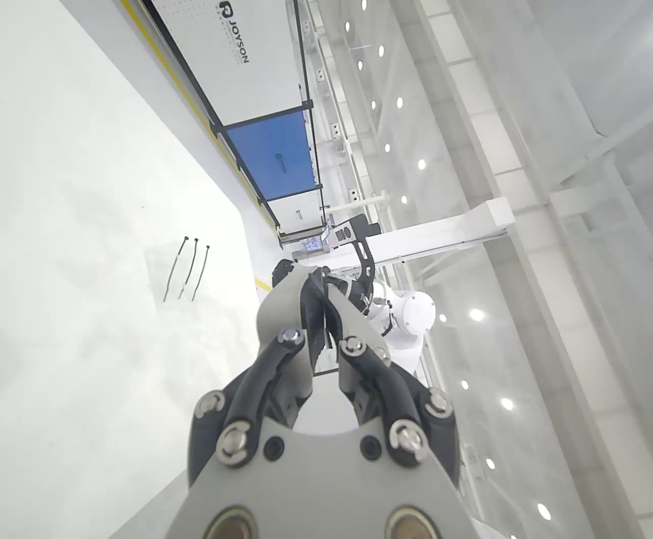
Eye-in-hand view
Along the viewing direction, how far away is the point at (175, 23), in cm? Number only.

141.8

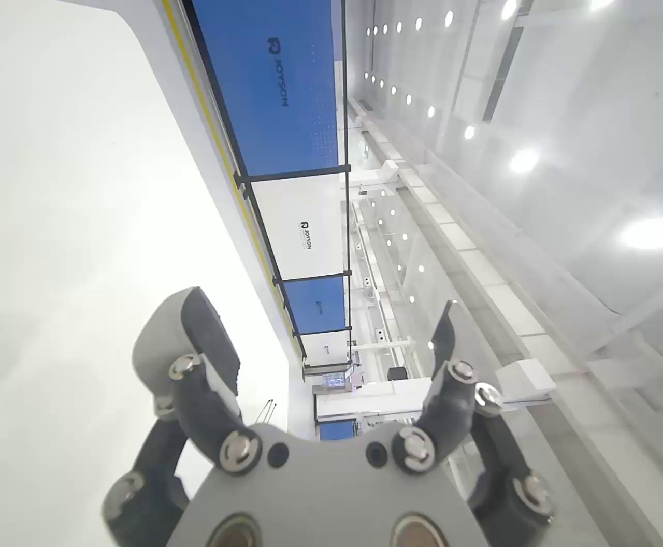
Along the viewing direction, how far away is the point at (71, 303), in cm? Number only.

18.8

